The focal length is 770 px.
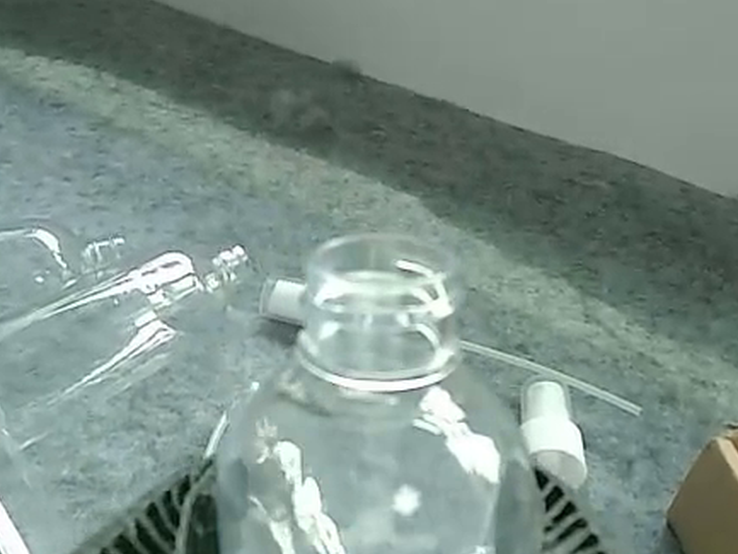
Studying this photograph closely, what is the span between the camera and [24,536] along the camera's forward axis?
223 mm

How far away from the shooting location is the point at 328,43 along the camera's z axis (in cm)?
52.6

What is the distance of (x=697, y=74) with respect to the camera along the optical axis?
16.85 inches

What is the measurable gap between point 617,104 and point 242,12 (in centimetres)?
26.1

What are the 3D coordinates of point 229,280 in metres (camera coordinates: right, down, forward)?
(-0.061, 0.001, 0.334)

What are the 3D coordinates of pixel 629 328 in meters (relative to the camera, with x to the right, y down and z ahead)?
(0.115, 0.023, 0.347)

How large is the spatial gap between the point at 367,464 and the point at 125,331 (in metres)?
0.217

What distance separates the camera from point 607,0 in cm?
43.1

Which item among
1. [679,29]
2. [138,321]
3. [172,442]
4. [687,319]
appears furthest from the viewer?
[679,29]

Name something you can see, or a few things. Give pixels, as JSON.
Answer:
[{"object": "uncapped bottle", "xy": [374, 428]}]

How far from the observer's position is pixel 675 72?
43.3 centimetres

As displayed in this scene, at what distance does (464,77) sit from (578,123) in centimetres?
7.6

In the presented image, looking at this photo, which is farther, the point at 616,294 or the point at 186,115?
the point at 186,115

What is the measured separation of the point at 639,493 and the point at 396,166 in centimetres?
22.7

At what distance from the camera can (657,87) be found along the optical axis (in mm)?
442

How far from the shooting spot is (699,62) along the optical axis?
0.425 metres

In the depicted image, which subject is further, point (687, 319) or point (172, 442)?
point (687, 319)

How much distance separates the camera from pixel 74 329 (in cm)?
29.5
